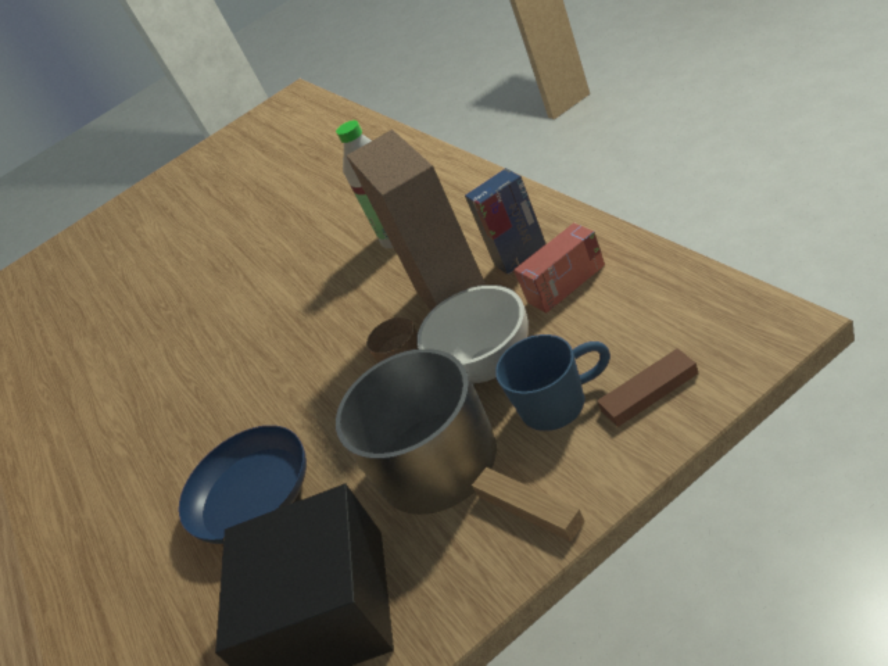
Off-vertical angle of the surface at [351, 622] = 0 deg
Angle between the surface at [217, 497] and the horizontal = 0 deg
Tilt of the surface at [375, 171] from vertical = 90 deg
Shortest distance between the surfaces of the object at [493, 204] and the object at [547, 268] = 5.3 centimeters
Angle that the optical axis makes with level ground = 38 deg
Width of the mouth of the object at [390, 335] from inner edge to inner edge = 5.6 centimeters
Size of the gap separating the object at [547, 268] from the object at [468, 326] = 2.9 centimeters
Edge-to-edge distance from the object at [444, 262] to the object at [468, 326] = 0.6 centimeters
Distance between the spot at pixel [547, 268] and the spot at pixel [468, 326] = 10.5 centimeters
